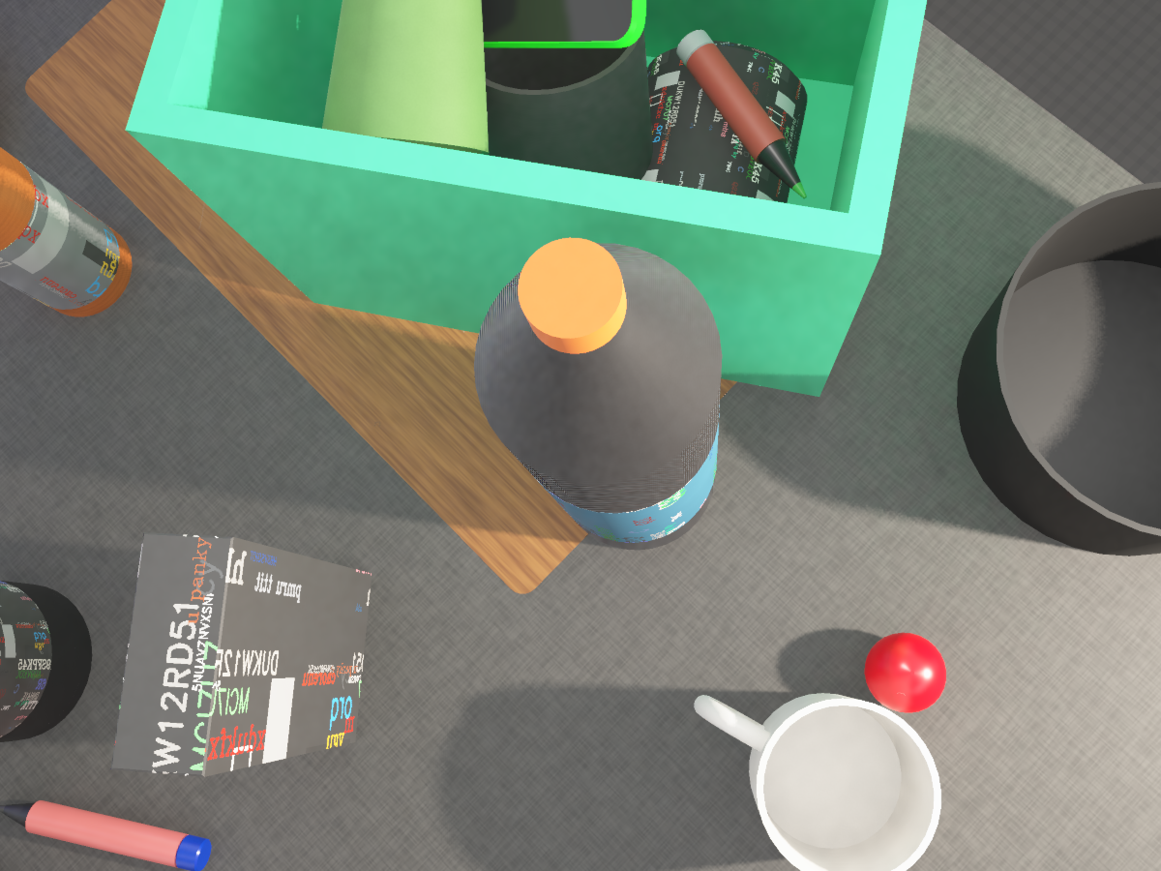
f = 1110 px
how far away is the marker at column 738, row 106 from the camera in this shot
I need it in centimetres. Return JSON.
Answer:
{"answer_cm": 53.6}
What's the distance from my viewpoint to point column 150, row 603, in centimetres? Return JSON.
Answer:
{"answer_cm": 43.8}
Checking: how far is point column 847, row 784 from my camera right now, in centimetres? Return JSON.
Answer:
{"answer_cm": 56.9}
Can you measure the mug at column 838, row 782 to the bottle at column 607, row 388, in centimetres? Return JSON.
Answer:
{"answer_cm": 32.1}
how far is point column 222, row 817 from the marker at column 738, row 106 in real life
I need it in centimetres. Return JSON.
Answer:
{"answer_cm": 46.2}
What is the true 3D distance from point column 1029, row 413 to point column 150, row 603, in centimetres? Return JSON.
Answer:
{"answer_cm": 44.8}
